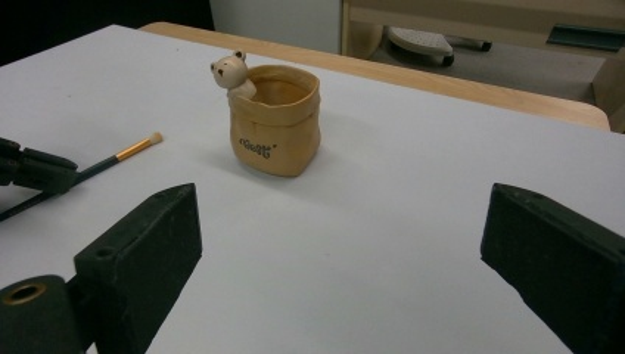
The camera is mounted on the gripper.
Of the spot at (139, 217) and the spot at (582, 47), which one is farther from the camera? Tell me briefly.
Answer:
I'd go with the spot at (582, 47).
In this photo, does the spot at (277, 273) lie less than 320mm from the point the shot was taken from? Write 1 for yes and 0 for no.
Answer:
1
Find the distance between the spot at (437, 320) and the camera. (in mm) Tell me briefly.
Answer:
Somewhere near 199mm.
